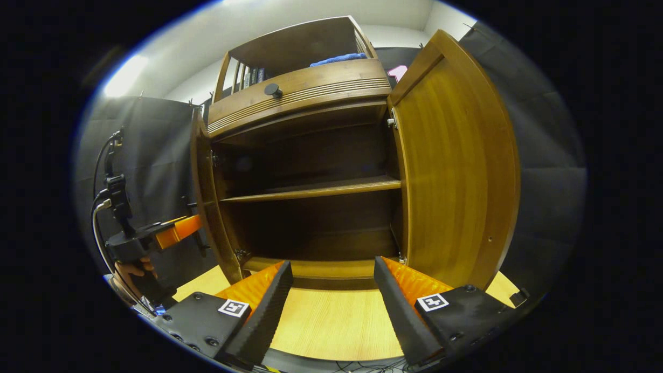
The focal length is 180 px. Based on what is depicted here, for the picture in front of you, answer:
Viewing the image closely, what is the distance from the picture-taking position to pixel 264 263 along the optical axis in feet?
1.69

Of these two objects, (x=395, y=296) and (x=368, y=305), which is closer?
(x=395, y=296)

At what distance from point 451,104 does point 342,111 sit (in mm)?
308

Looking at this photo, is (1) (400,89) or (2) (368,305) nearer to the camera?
(1) (400,89)

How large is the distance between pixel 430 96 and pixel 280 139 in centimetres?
65.5

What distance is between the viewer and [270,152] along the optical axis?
757 millimetres

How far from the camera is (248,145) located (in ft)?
2.09

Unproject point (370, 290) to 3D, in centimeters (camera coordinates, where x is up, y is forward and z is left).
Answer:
(-36.9, 43.9, -12.5)

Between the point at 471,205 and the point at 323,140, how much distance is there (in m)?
0.66

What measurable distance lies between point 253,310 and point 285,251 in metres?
0.64

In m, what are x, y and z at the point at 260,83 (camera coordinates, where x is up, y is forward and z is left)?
(0.349, 0.393, 0.210)

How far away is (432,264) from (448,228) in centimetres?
8.9

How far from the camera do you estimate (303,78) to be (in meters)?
0.37

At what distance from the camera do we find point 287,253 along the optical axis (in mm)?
632

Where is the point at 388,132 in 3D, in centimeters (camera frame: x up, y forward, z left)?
(17.1, 44.2, -16.2)

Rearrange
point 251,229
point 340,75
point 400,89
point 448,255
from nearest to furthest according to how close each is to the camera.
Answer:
point 448,255, point 400,89, point 340,75, point 251,229

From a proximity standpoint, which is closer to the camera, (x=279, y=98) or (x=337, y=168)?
(x=279, y=98)

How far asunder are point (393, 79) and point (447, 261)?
1.11 meters

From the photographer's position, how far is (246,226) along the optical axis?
0.58m

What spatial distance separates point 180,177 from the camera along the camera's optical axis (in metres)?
0.83

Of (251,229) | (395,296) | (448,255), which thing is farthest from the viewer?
(251,229)

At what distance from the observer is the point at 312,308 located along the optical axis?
386mm

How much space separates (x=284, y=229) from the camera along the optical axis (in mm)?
841
